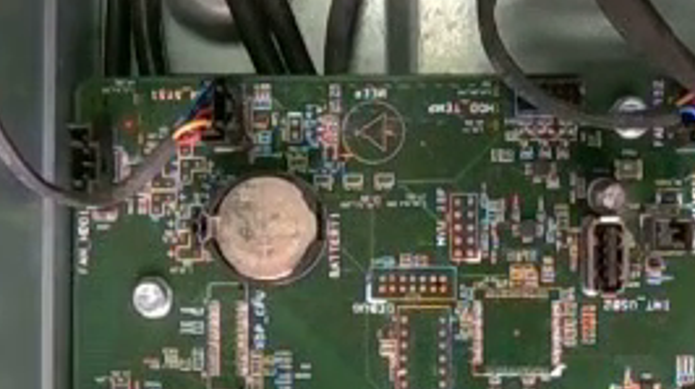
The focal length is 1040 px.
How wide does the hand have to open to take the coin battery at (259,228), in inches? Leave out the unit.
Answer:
0.9
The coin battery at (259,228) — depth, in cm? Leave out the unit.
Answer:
19.9
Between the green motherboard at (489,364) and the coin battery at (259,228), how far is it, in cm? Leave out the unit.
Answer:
5.2
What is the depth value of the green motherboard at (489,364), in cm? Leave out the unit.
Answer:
20.4
